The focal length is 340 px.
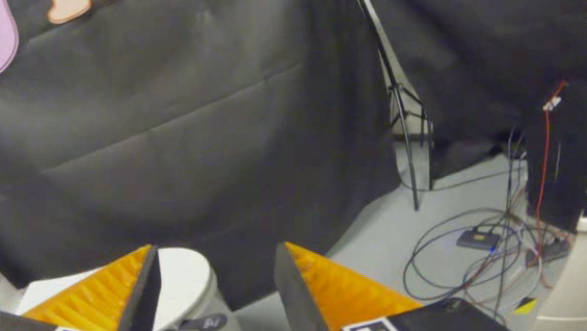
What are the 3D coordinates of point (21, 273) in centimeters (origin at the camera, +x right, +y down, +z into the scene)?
(-74.2, 42.7, 69.2)

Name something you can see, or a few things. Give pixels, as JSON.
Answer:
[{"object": "lid", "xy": [183, 277]}]

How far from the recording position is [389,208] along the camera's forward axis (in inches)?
44.74

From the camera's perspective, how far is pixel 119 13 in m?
0.657

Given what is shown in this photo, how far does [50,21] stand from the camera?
23.24 inches

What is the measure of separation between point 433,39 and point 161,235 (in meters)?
1.007

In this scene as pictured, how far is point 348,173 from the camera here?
1.067 m

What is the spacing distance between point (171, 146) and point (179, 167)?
63 mm

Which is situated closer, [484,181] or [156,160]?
[156,160]

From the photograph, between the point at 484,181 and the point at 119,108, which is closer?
the point at 119,108

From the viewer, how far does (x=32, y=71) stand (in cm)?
61.0

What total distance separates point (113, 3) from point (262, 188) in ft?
2.229

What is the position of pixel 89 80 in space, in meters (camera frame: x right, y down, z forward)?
(-0.486, -0.219, 0.672)

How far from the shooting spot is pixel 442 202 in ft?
3.456

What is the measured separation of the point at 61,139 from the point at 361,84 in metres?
0.867

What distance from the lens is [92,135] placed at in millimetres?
700

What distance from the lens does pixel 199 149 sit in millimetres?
806
